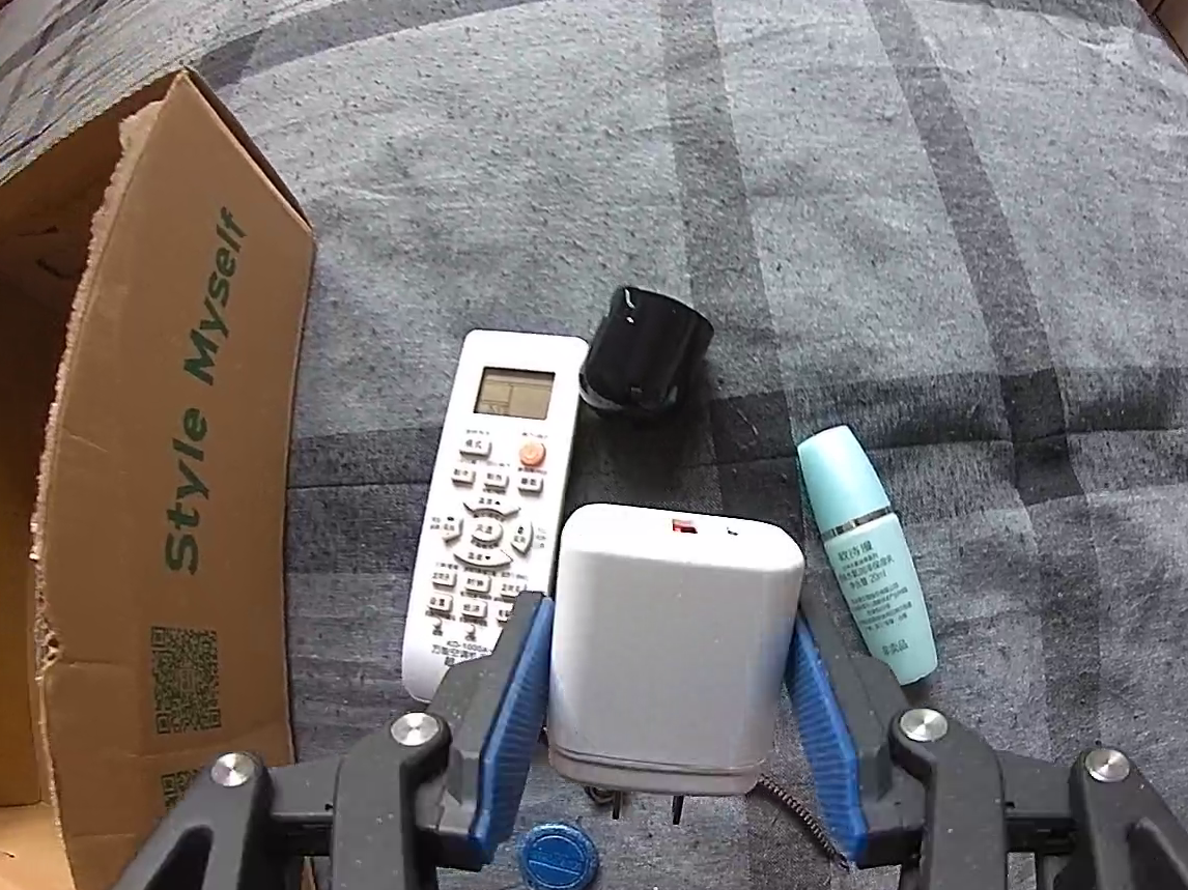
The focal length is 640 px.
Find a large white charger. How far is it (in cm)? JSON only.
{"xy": [671, 643], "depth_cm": 9.8}
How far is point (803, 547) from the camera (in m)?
0.212
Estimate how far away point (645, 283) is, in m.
0.239
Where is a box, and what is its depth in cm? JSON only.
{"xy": [164, 466], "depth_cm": 14.5}
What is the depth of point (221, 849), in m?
0.047
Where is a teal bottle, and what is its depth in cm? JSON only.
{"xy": [868, 550], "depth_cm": 19.2}
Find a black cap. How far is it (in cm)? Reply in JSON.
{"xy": [646, 349], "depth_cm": 20.0}
